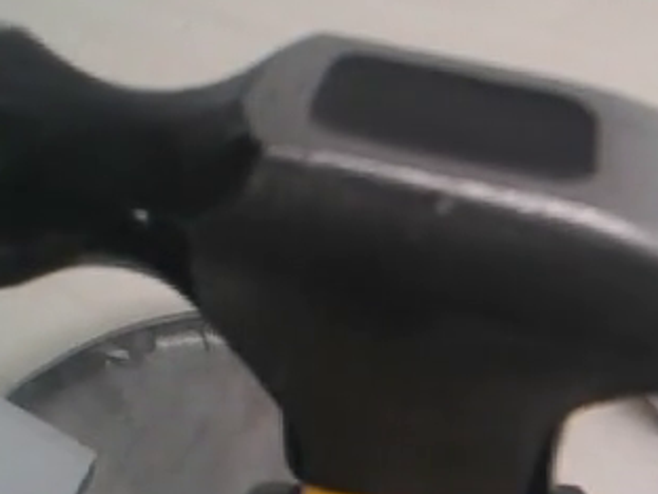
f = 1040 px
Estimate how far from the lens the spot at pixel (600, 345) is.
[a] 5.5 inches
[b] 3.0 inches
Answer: b
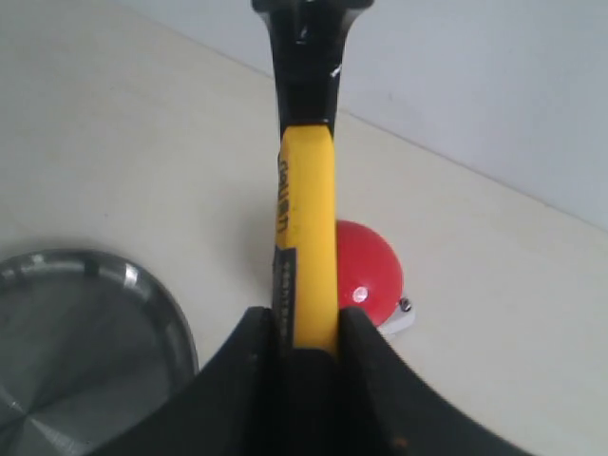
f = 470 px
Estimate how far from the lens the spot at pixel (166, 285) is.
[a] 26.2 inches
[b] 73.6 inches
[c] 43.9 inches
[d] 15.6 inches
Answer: d
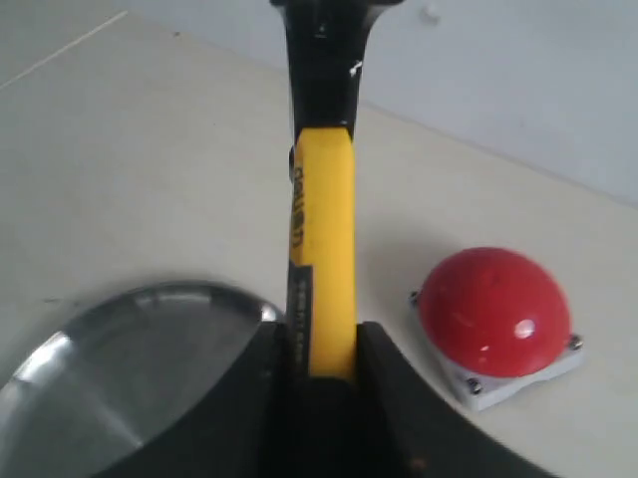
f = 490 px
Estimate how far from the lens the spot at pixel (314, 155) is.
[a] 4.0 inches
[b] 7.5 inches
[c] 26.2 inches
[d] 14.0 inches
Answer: a
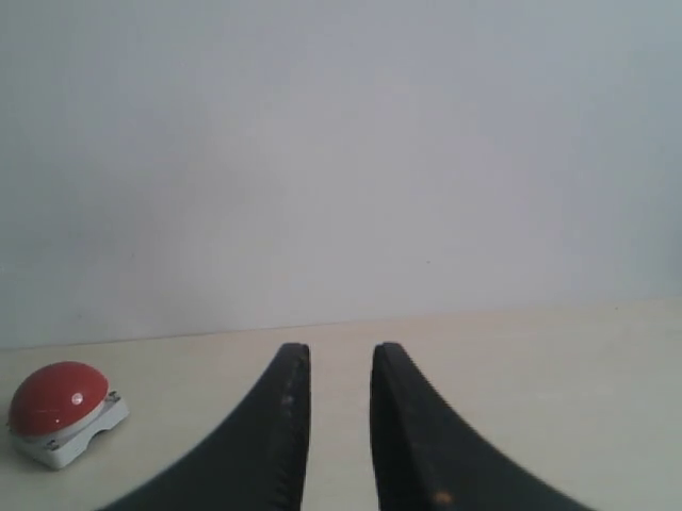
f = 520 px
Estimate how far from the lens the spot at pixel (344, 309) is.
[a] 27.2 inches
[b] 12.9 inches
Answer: a
